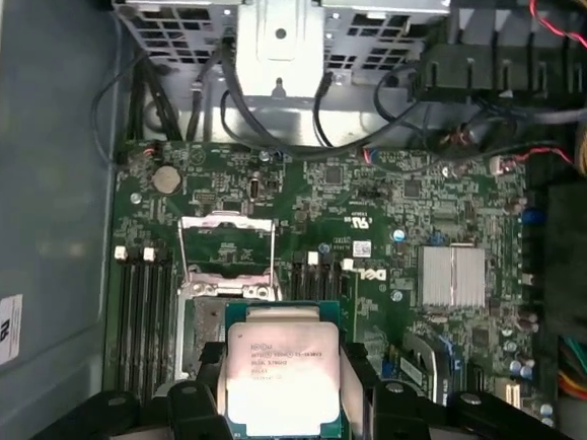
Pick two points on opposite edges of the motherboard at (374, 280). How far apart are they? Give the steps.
Actual size ≈ 30.1 cm
Opposite edges: (110, 265), (522, 289)
Size in pixels = √((522 − 110)² + (289 − 265)²) = 413 px
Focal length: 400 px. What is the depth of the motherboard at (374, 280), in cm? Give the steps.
Distance = focal length × actual size ÷ size in pixels = 400 × 30.1 ÷ 413 = 29.2 cm
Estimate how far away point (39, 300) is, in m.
0.210
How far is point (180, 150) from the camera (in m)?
0.302
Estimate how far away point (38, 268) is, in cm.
20.9
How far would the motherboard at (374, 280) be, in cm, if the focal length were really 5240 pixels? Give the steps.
Distance = focal length × actual size ÷ size in pixels = 5240 × 30.1 ÷ 413 = 381.9 cm
